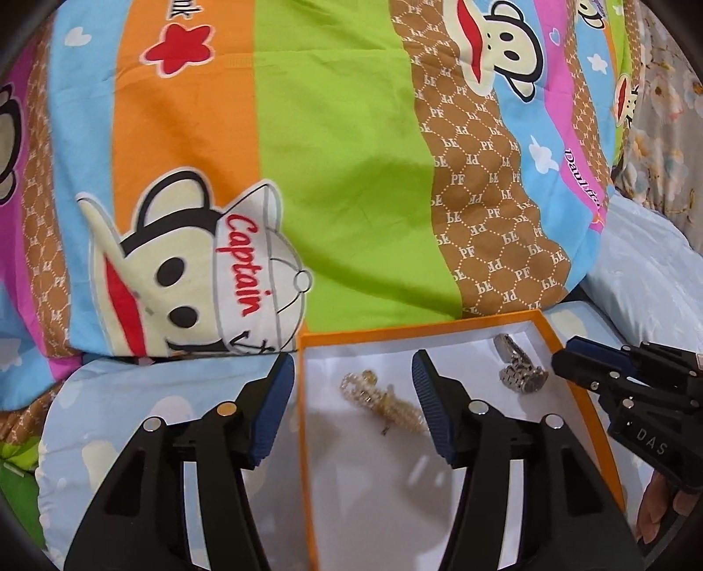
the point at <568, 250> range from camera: 230 millimetres.
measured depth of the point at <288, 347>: 212 millimetres.
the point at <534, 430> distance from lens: 61 millimetres.
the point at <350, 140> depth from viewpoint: 199 millimetres.
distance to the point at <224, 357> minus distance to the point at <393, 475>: 66 millimetres.
